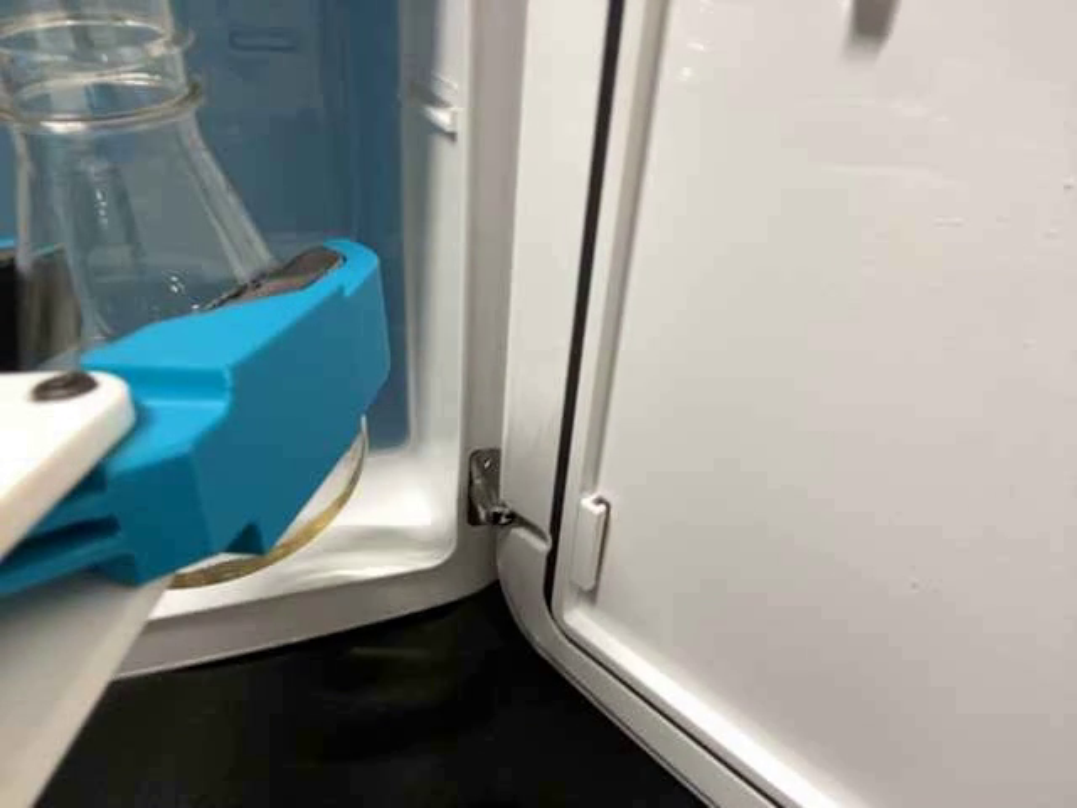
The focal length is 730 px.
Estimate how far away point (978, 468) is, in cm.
14.7
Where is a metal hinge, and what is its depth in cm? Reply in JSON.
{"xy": [488, 509], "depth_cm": 26.1}
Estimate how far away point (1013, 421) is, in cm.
14.0
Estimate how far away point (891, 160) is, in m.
0.141
